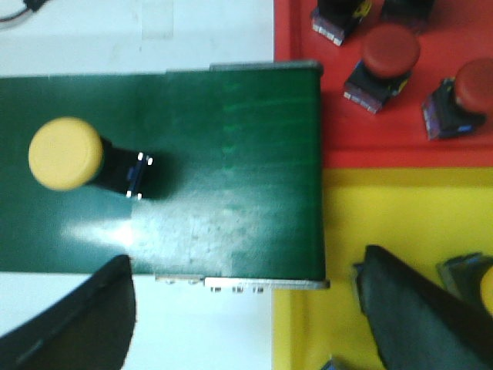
So which is further, the yellow button near 65,148 or the yellow tray near 430,215? yellow tray
For the red tray near 389,138 and the red button near 390,48, whose distance to the camera is larger? red tray
Give your best guess for how wide the red button near 390,48 is. (in centimetres) 3.5
Would you say the yellow button near 65,148 is wider than 8 cm? Reply YES or NO. NO
